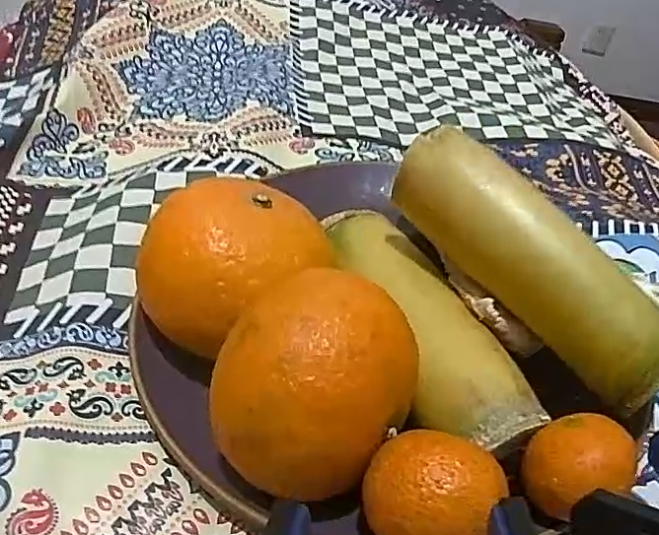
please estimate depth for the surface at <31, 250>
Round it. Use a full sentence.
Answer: The depth of the surface at <31, 250> is 25 centimeters.
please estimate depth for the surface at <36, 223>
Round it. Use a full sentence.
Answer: The depth of the surface at <36, 223> is 27 centimeters.
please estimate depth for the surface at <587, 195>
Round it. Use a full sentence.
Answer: The depth of the surface at <587, 195> is 34 centimeters.
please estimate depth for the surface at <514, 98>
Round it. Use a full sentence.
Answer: The depth of the surface at <514, 98> is 45 centimeters.
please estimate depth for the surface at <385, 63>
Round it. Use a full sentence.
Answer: The depth of the surface at <385, 63> is 45 centimeters.
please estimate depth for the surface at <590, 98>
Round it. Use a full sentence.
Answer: The depth of the surface at <590, 98> is 54 centimeters.
